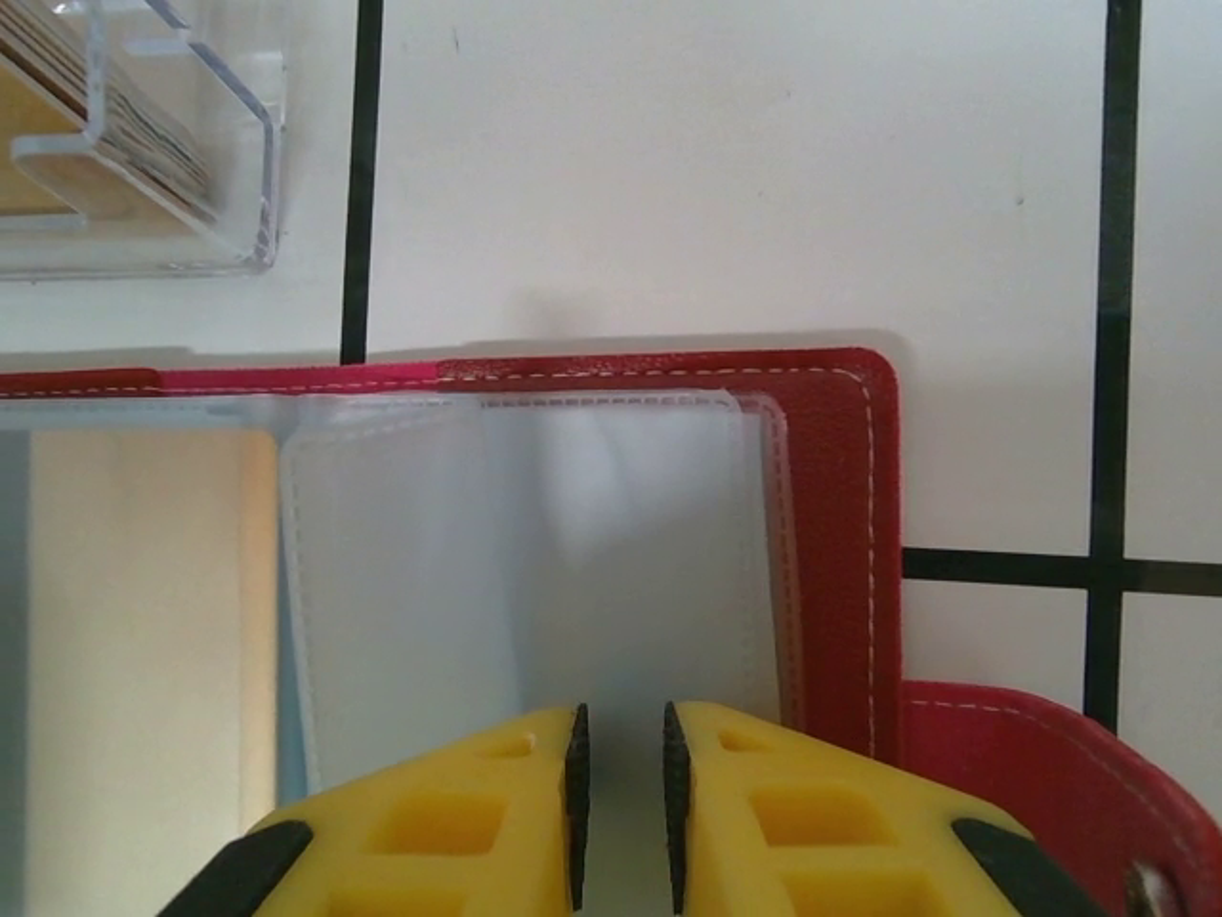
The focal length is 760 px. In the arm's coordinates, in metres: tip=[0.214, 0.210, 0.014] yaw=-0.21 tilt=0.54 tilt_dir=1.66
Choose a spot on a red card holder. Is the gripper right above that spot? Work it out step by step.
Red card holder: pixel (1096, 803)
Going straight down, the gripper lands at: (627, 745)
Gap right in the picture ≈ 0.054 m
Gap up in the picture ≈ -0.006 m
Picture right, in the arm's axes = (cos(yaw), sin(yaw)) = (cos(-0.21), sin(-0.21)) = (0.978, -0.208)
Picture up, in the arm's axes = (-sin(yaw), cos(yaw)) = (0.208, 0.978)
Move = gap right × picture right + gap up × picture up = 0.054 × (0.978, -0.208) + (-0.006) × (0.208, 0.978) = (0.052, -0.017) m
Target = tip + move = (0.214, 0.210) + (0.052, -0.017) = (0.266, 0.193) m
Length of the move = √(0.052² + (-0.017)²) = 0.055 m
Lined up (within 0.02 m)? 0.055 ≥ 0.02, so no
